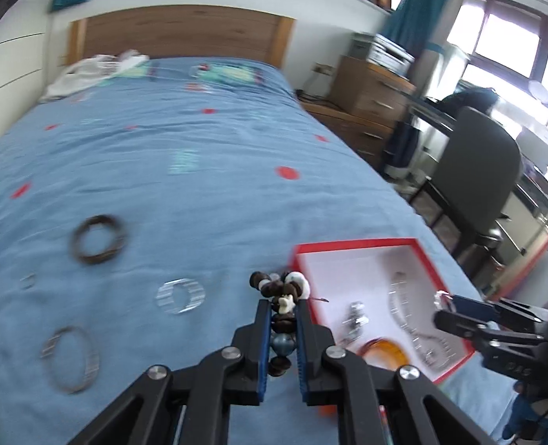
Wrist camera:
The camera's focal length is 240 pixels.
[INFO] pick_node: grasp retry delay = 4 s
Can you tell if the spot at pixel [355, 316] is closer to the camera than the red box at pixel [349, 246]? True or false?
true
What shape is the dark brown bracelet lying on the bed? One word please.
round
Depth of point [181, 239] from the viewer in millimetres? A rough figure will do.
Roughly 281 millimetres from the viewpoint.
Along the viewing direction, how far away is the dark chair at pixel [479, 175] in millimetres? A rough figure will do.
About 710 millimetres.
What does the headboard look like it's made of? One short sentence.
It looks like it's made of wood.
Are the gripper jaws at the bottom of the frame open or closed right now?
closed on some beads
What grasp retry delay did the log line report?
4 s
